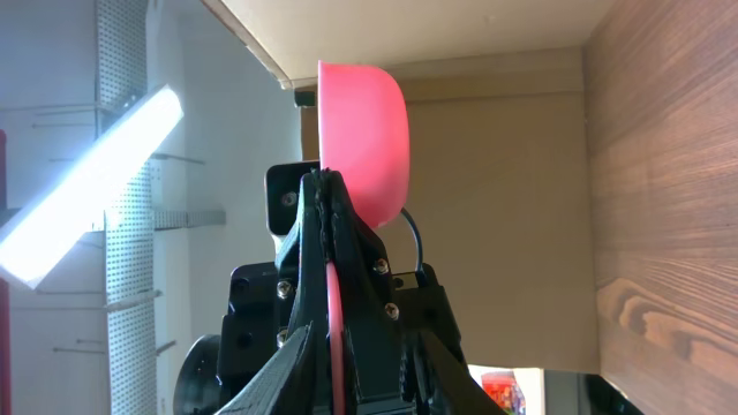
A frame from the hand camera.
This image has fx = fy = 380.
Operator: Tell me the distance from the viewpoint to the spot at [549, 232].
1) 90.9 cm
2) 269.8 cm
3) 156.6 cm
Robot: 1)
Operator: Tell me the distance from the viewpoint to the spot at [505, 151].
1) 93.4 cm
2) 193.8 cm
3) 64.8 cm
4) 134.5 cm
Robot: 1)
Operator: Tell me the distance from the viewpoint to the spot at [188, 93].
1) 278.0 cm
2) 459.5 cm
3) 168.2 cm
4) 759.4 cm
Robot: 1)
